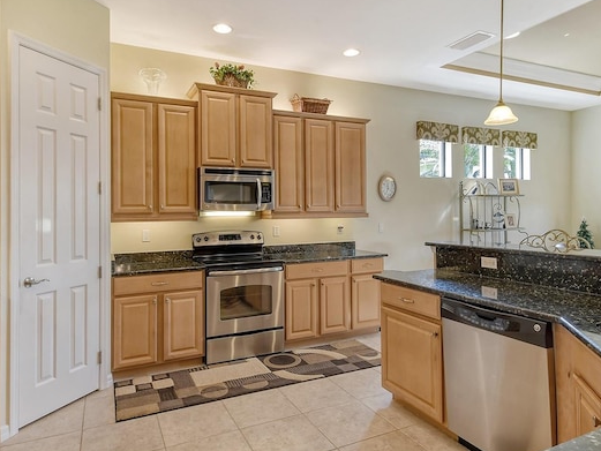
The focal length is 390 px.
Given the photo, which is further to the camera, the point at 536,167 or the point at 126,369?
the point at 536,167

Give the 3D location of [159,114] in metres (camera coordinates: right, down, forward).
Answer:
(-1.27, -1.00, 3.55)

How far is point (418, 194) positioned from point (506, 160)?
1.83 meters

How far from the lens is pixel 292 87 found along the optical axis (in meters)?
4.57

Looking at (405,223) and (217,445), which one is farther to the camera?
(405,223)

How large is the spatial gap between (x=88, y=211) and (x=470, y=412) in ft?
9.27

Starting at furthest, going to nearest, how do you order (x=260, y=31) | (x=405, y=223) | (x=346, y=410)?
(x=405, y=223)
(x=260, y=31)
(x=346, y=410)

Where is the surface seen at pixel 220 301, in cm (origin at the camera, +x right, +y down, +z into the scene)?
(-72, 69, 353)

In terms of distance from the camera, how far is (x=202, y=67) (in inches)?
160

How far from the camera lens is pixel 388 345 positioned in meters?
2.77

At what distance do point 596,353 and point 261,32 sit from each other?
133 inches

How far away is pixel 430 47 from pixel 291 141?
5.41ft

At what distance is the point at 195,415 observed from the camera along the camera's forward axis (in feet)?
8.75

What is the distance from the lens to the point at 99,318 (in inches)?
117

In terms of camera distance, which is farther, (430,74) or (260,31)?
(430,74)

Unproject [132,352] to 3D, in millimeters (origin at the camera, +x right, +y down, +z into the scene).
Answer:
(-1384, 1042, 3196)

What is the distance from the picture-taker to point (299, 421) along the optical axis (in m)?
2.61

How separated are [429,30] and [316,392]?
10.6ft

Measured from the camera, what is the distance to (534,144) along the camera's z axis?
20.5 ft

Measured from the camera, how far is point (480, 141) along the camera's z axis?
5702 mm

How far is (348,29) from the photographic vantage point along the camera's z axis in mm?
3547

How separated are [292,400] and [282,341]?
38.0 inches

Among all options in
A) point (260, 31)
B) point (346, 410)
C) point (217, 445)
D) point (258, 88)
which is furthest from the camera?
point (258, 88)
